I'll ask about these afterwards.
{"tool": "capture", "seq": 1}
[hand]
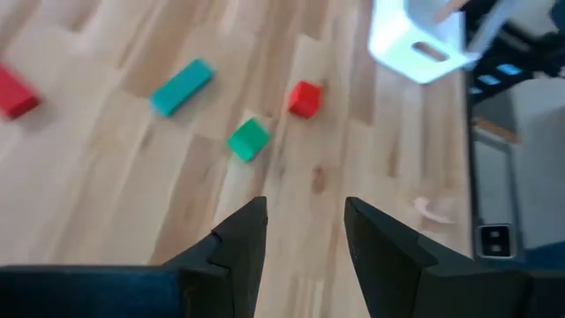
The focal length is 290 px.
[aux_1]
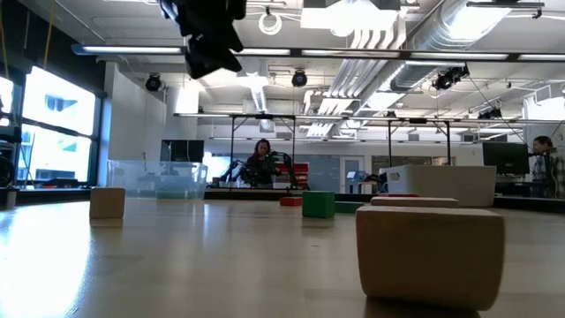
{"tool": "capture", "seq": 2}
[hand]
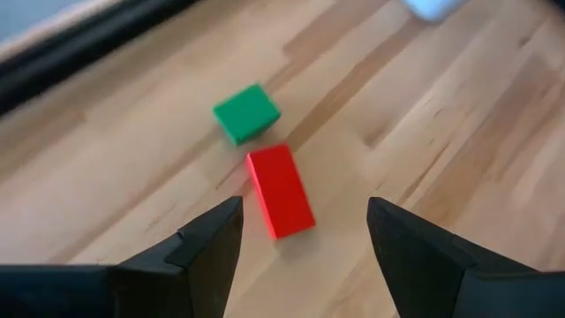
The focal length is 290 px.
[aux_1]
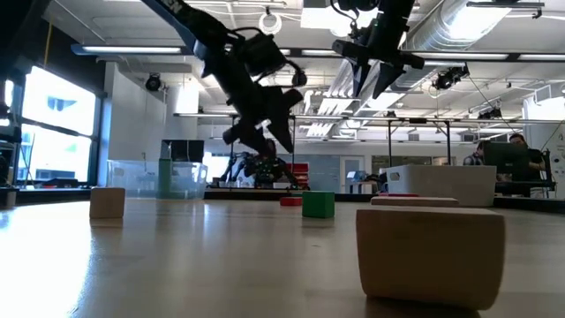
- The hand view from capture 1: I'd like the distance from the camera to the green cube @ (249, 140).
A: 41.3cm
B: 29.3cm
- B
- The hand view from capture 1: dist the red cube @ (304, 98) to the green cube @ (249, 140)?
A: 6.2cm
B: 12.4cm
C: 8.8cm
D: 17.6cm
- C
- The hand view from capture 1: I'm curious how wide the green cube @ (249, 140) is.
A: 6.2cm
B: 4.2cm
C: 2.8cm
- B
